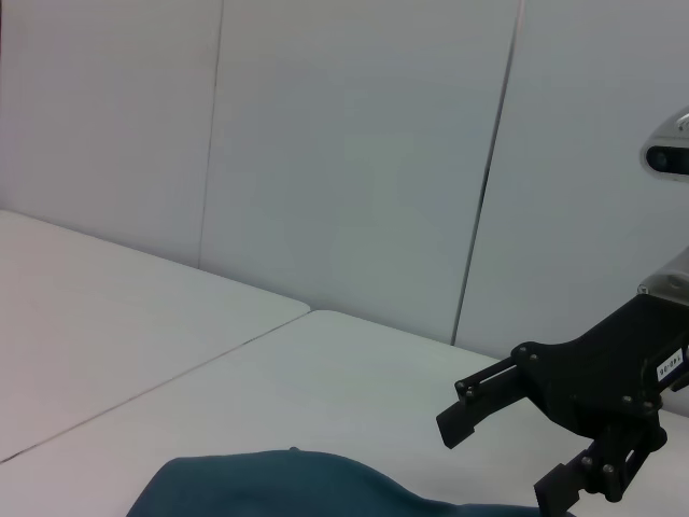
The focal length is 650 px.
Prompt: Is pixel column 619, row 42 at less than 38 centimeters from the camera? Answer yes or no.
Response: No.

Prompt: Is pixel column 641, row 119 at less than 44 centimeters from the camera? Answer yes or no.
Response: No.

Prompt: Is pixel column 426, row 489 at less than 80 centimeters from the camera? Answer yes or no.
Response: Yes.

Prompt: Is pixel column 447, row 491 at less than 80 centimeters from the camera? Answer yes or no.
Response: Yes.

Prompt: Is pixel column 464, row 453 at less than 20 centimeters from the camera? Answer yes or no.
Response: No.

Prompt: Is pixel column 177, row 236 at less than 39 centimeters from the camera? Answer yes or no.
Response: No.

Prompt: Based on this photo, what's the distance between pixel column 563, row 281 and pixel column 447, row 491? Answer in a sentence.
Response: The vector from pixel column 563, row 281 to pixel column 447, row 491 has a length of 34.8 centimeters.

